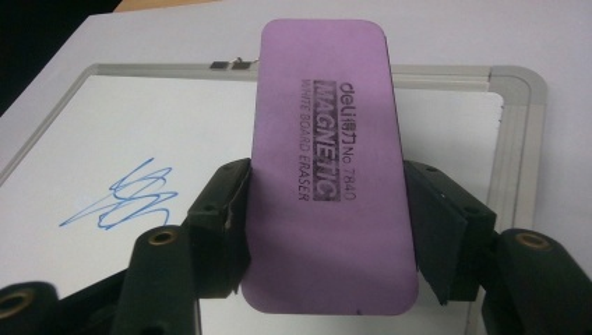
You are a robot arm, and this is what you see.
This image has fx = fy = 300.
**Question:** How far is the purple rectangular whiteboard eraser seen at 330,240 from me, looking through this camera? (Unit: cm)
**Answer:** Maybe 8.6 centimeters.

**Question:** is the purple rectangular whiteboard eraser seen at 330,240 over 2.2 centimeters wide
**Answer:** Yes

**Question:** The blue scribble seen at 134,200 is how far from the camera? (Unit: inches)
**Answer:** I'd say 8.9 inches.

